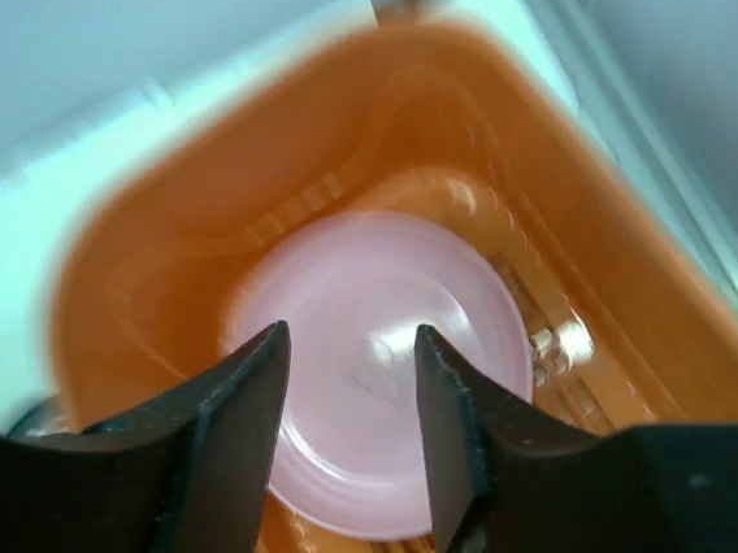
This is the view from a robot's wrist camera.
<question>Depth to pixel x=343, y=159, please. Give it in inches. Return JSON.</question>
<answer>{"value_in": 13.4}</answer>
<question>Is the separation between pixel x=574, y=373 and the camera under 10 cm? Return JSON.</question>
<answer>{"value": false}</answer>
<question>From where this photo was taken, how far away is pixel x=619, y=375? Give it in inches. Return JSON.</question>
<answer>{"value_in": 12.1}</answer>
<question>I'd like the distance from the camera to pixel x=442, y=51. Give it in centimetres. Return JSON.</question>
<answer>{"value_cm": 26.1}</answer>
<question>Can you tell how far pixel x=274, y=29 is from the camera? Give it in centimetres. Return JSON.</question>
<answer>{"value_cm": 49.9}</answer>
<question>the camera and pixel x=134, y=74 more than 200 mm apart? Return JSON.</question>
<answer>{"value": true}</answer>
